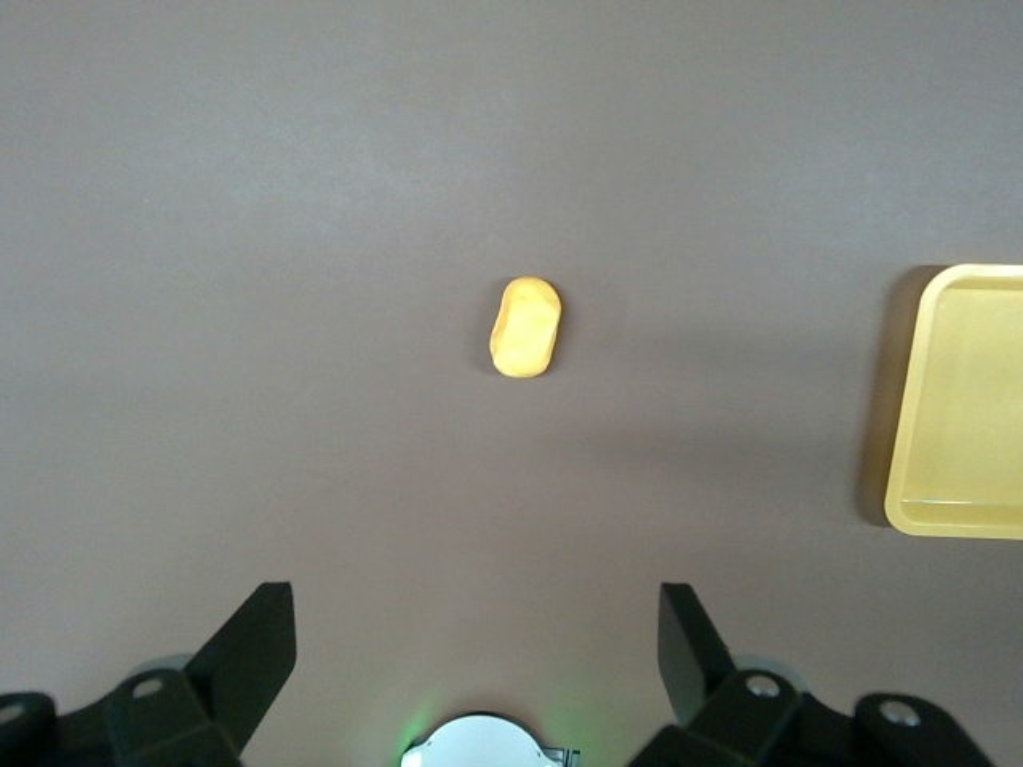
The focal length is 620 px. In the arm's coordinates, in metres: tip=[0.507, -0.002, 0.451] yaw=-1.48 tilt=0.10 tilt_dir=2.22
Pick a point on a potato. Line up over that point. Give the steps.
Potato: at (526, 329)
Where the gripper would land: (544, 388)
Error right in the image ≈ -0.014 m
Error up in the image ≈ 0.060 m
Image right, in the arm's axes = (cos(yaw), sin(yaw)) = (cos(-1.48), sin(-1.48)) = (0.091, -0.996)
Image up, in the arm's axes = (-sin(yaw), cos(yaw)) = (0.996, 0.091)
Move = error right · image right + error up · image up = -0.014 · (0.091, -0.996) + 0.060 · (0.996, 0.091) = (0.058, 0.019) m
Target = tip + move = (0.507, -0.002) + (0.058, 0.019) = (0.565, 0.017) m
Distance to move = √(0.058² + 0.019²) = 0.061 m
Lined up already (within 0.02 m)? 0.061 ≥ 0.02, so no
